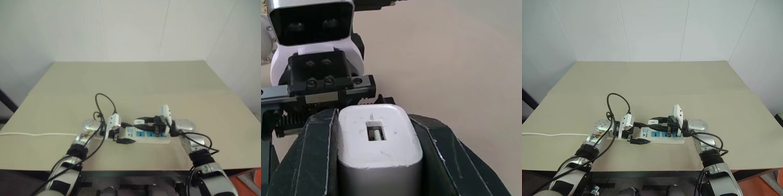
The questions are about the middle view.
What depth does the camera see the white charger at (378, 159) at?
About 7.3 centimetres.

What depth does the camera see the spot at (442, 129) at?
About 8.2 centimetres.

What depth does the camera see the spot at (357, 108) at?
About 9.1 centimetres.

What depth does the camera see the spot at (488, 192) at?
About 6.5 centimetres.

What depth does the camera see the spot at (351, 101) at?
About 16.5 centimetres.

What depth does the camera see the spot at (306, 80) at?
About 15.7 centimetres.

